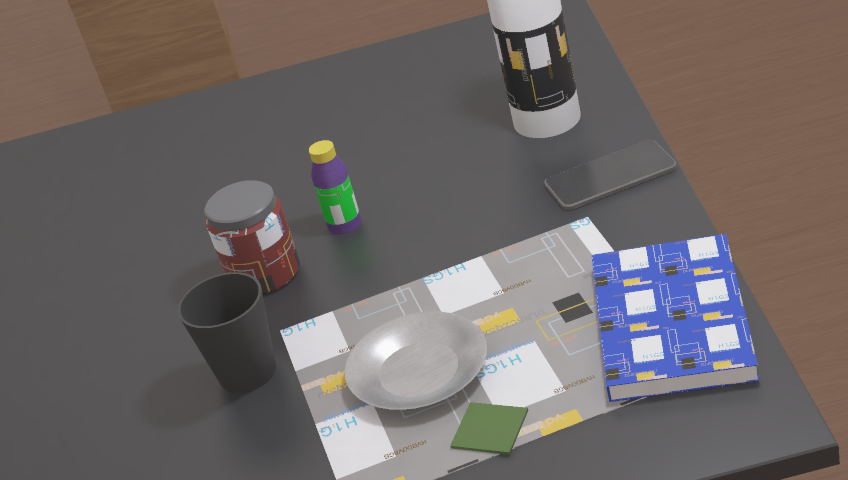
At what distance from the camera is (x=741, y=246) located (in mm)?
2944

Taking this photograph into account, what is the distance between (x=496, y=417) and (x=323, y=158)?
0.429 m

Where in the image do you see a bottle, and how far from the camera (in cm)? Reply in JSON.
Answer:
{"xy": [333, 189], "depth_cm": 170.4}

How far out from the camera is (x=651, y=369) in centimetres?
139.7

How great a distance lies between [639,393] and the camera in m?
1.399

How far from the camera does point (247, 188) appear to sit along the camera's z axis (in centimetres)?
166.2

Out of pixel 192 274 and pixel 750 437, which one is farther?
pixel 192 274

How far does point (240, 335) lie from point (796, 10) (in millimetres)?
2557

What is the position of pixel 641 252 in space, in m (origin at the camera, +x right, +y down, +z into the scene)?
(0.236, 0.014, 1.548)

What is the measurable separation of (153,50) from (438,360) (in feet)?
7.562

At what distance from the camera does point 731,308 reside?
144.3cm

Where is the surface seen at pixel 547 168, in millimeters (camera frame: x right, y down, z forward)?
(153, -88, 1760)

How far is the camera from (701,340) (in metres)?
1.415

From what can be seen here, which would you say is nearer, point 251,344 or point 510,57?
point 251,344

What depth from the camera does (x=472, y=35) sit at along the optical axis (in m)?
2.080

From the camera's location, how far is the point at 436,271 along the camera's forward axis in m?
1.640

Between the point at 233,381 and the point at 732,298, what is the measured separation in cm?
53.3

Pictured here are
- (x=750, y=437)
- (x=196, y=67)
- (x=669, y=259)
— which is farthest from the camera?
(x=196, y=67)

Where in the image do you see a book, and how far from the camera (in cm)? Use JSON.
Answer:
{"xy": [672, 319], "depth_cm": 145.0}
